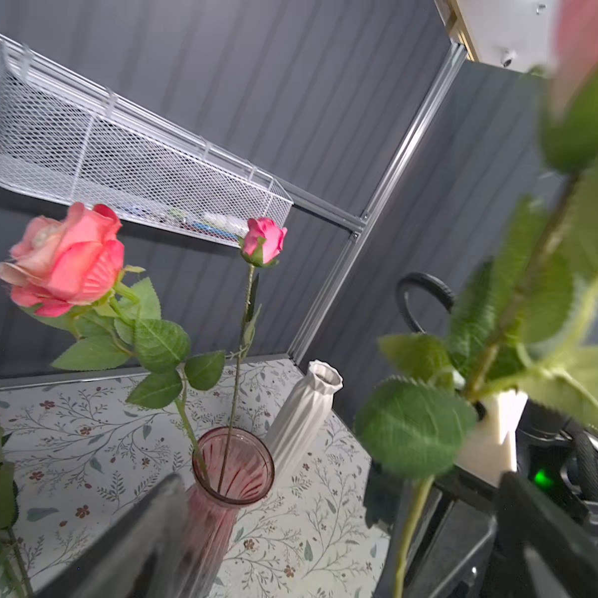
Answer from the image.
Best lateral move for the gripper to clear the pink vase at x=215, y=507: right.
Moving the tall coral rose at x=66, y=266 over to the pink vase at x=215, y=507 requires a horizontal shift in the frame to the right.
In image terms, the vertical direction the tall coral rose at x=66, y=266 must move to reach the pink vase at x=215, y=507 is down.
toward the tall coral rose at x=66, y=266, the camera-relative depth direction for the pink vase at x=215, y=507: closer
